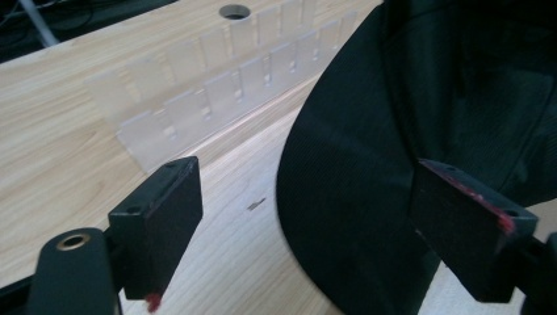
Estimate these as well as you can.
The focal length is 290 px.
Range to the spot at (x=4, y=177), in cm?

24.2 centimetres

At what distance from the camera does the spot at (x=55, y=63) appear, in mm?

369 millimetres

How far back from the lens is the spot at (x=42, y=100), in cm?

32.1 centimetres

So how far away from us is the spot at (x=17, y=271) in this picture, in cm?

19.7 centimetres

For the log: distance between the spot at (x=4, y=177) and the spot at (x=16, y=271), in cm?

9.3 centimetres

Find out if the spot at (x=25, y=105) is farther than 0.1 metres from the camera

yep

